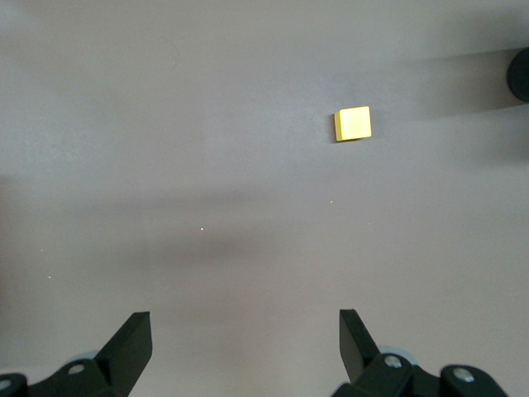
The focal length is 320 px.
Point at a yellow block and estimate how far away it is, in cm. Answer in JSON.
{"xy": [351, 121], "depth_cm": 52.5}
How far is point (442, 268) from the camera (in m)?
0.610
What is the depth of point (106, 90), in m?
0.563
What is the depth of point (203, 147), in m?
0.578
